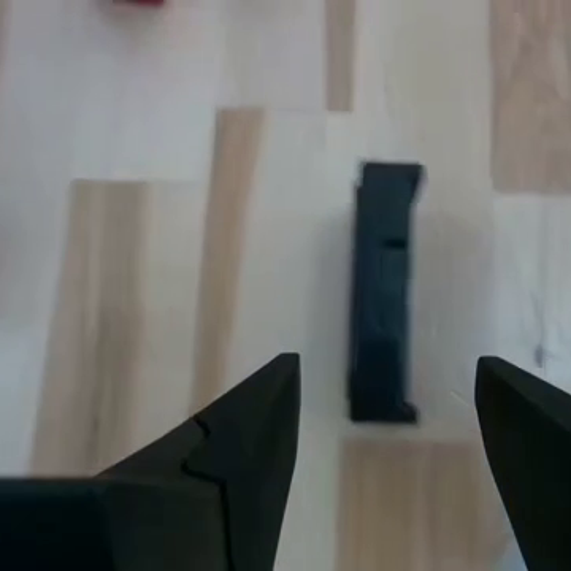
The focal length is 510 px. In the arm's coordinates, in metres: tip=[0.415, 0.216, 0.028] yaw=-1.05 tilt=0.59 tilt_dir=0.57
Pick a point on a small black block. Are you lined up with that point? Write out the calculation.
Small black block: pixel (386, 272)
Going straight down, the gripper lands at: (382, 382)
Error right in the picture ≈ 0.001 m
Error up in the picture ≈ 0.027 m
Picture right, in the arm's axes = (cos(yaw), sin(yaw)) = (cos(-1.05), sin(-1.05)) = (0.498, -0.867)
Picture up, in the arm's axes = (-sin(yaw), cos(yaw)) = (0.867, 0.498)
Move = error right · picture right + error up · picture up = 0.001 · (0.498, -0.867) + 0.027 · (0.867, 0.498) = (0.024, 0.013) m
Target = tip + move = (0.415, 0.216) + (0.024, 0.013) = (0.439, 0.229) m
Distance to move = √(0.024² + 0.013²) = 0.027 m
Lined up (within 0.02 m)? 0.027 ≥ 0.02, so no
